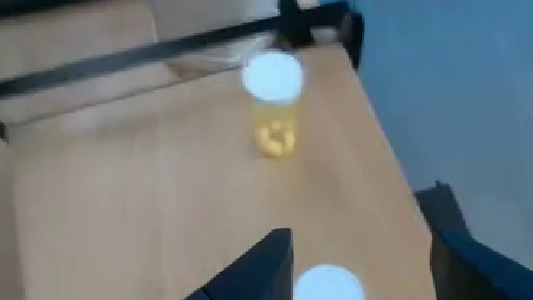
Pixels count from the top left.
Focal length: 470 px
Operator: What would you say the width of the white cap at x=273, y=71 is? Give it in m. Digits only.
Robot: 0.03
